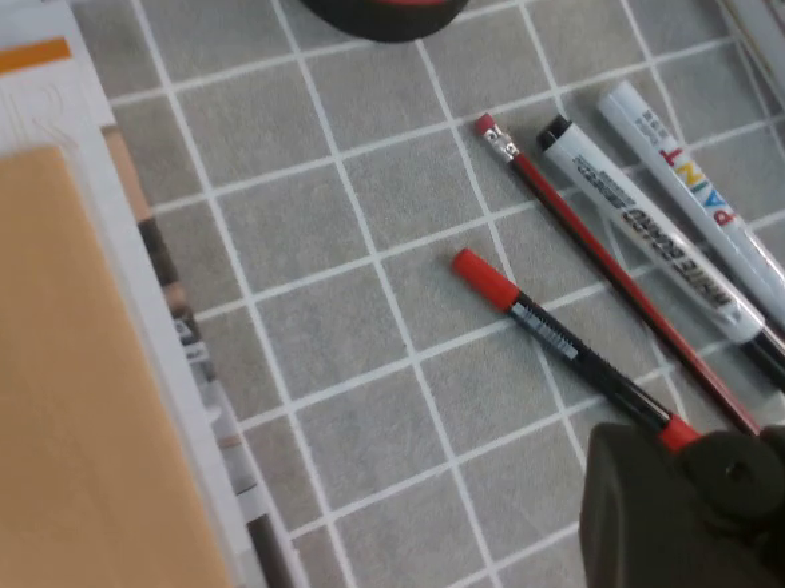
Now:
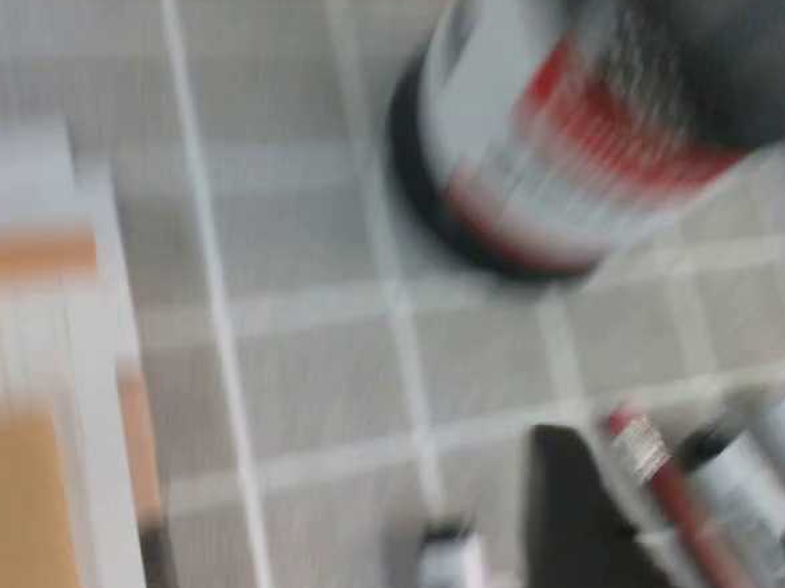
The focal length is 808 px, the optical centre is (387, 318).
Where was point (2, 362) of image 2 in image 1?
[16, 117]
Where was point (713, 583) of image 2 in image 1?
[573, 236]
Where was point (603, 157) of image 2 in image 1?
out of view
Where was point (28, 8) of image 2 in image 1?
out of view
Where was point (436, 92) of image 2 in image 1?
out of view
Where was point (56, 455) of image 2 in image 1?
[69, 177]
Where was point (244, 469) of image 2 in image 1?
[207, 190]
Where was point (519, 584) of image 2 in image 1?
[424, 251]
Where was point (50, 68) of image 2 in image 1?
out of view
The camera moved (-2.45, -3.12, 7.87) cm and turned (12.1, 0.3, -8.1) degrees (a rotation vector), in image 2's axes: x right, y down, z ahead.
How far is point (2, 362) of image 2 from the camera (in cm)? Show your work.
Match in image 1: (16, 117)
Lens distortion: small
Corrected for the turn = (16, 117) rotated by (-12.1, -0.3, 8.1) degrees = (43, 242)
Disparity in y = 242 − 362 = -120 px
Pixels from centre = 242 − 318 = -76 px
Depth = (focal length × move down − pixels from centre × move ahead) / disparity = (808 × (-3.12) − (-76) × 7.87) / (-120) = (-2520.96 − (-598.12)) / (-120) = -1922.84 / (-120) = 16.0 cm
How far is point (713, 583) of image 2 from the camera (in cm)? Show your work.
Match in image 1: (573, 236)
Lens distortion: small
Corrected for the turn = (573, 236) rotated by (-12.1, -0.3, 8.1) degrees = (567, 434)
Disparity in y = 434 − 583 = -149 px
Pixels from centre = 434 − 318 = 116 px
Depth = (focal length × move down − pixels from centre × move ahead) / disparity = (808 × (-3.12) − 116 × 7.87) / (-149) = (-2520.96 − 912.92) / (-149) = -3433.88 / (-149) = 23.0 cm
